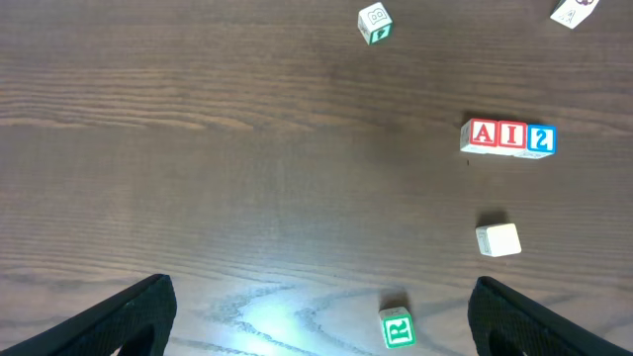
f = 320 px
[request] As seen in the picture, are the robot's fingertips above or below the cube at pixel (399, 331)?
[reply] Above
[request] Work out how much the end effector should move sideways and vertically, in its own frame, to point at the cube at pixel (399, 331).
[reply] 8.0 cm right, 20.4 cm down
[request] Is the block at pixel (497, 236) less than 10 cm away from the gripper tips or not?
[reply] No
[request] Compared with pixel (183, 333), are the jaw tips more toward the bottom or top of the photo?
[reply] Top
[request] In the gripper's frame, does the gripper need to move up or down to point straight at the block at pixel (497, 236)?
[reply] Down
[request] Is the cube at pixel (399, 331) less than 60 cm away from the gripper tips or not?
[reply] Yes
